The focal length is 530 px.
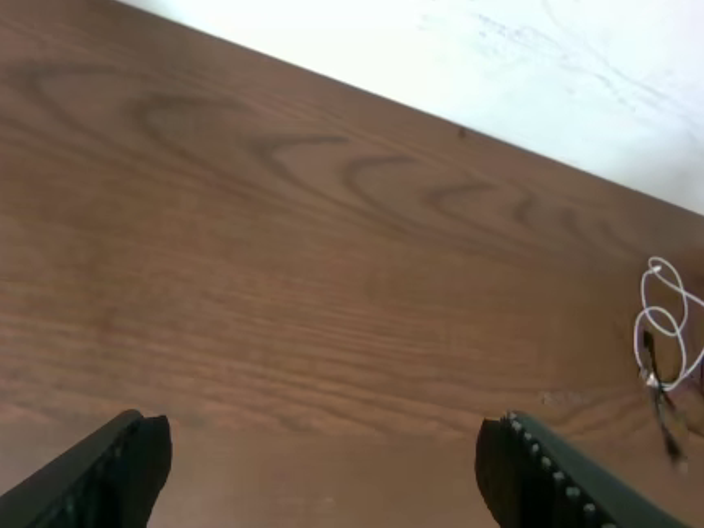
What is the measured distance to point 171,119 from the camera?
0.449 m

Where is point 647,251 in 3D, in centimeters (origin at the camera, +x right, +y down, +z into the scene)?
(42.3, -1.8, 77.6)

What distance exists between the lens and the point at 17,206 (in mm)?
372

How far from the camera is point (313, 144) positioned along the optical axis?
520 millimetres

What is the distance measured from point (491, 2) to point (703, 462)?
2.145 feet

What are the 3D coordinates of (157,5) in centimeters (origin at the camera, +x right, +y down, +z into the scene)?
(-17.2, -22.8, 45.4)

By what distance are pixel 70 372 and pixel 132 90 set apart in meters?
0.236

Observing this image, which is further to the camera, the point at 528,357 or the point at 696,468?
the point at 696,468

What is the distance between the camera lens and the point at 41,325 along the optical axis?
1.191 feet

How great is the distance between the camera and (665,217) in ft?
2.698

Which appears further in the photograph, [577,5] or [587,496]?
[577,5]

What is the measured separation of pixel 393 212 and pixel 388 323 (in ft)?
0.382

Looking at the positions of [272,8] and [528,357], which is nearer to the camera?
[272,8]

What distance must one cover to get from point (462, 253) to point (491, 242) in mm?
50

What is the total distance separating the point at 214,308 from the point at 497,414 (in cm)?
31.7

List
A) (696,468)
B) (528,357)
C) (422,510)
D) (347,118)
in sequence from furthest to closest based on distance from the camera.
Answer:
(696,468) > (528,357) > (347,118) > (422,510)

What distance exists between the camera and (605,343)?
2.221ft

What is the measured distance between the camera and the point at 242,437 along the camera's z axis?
0.418 meters

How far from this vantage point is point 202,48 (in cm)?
48.1

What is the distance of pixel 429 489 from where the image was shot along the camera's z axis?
0.496 m

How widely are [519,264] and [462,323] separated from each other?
0.120m

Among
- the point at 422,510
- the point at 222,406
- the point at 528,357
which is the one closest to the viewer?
the point at 222,406

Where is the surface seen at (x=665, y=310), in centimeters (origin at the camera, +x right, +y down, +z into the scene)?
(44.0, 6.5, 76.3)
